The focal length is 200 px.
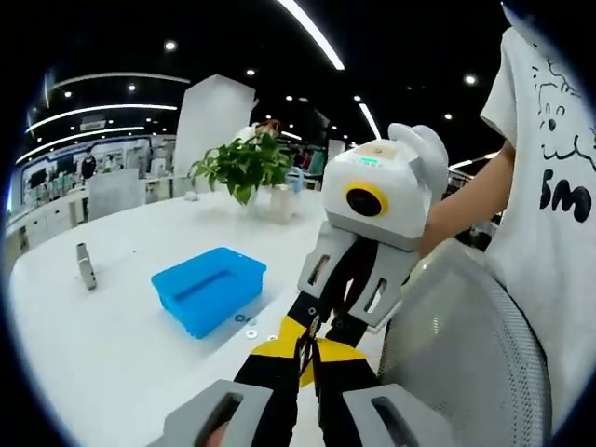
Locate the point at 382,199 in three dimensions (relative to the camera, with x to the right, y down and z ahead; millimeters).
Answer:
(40, -24, 103)

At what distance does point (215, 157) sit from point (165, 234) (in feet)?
1.094

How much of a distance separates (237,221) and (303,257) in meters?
0.336

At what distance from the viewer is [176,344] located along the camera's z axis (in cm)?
19.5

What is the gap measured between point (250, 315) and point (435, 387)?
0.895 ft

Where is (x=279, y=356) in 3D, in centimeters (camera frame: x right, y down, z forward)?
(-1.5, 5.4, 8.3)

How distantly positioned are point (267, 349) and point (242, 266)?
287 millimetres

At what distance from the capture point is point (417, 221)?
105mm

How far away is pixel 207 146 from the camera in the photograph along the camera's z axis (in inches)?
98.45

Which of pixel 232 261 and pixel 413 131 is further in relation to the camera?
pixel 232 261

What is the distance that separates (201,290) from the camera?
1.014 feet

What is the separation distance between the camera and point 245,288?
0.292 metres

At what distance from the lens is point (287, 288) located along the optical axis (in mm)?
367

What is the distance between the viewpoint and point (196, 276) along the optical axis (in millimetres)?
317

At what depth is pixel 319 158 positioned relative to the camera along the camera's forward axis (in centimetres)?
185.6

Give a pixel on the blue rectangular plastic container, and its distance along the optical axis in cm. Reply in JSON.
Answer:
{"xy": [228, 302], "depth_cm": 26.2}

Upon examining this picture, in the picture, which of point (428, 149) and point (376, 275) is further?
point (376, 275)

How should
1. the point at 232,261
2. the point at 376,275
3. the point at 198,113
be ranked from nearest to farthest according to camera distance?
the point at 376,275, the point at 232,261, the point at 198,113
